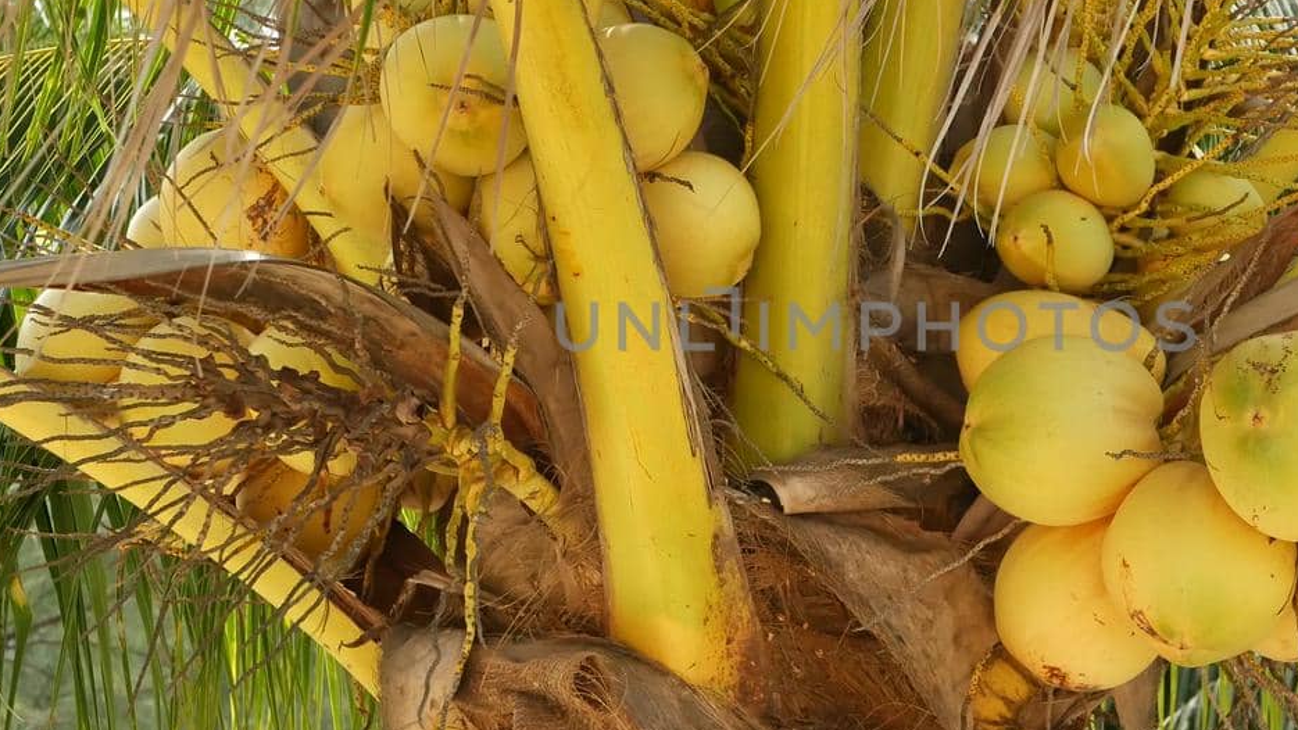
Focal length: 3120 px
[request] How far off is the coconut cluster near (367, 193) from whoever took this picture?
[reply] 3.18 meters
